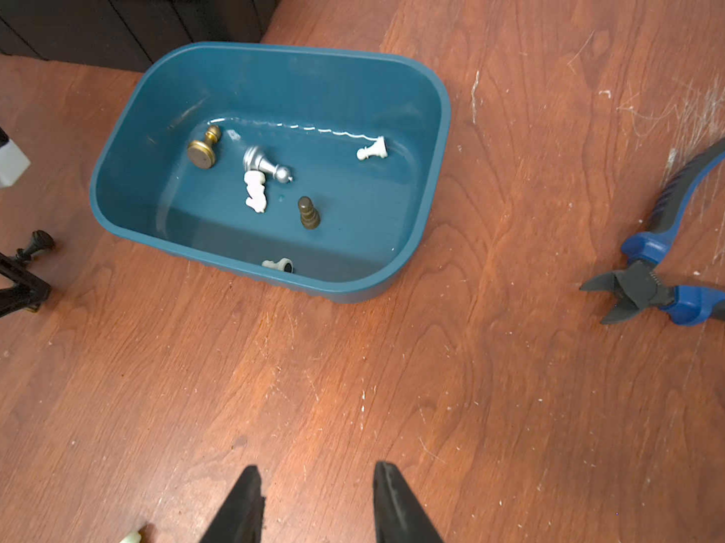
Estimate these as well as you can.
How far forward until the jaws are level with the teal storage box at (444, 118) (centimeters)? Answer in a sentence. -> In the pointing direction, the distance still to close between the jaws and the teal storage box at (444, 118) is 16.7 cm.
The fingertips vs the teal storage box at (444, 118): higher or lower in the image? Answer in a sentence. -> The fingertips are lower in the image.
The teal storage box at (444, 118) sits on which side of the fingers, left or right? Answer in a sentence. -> The teal storage box at (444, 118) is positioned to the gripper's right.
